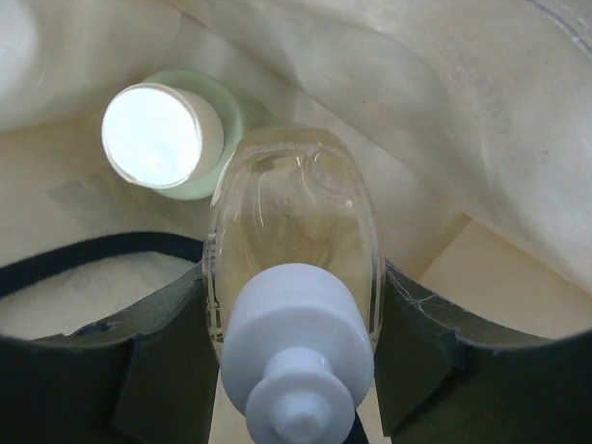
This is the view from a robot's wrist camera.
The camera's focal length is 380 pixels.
Estimate the extra distance from the camera to the surface at (72, 163) compared with the surface at (188, 366). Give it in mm. Return JSON.
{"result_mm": 124}

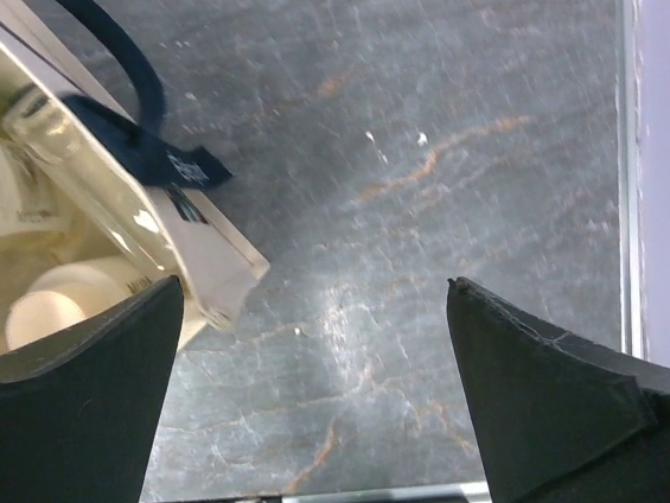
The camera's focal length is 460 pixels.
Estimate the extra distance from the camera to the surface at (491, 78) compared with the surface at (1, 470). Give it in mm. Return JSON.
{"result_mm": 354}

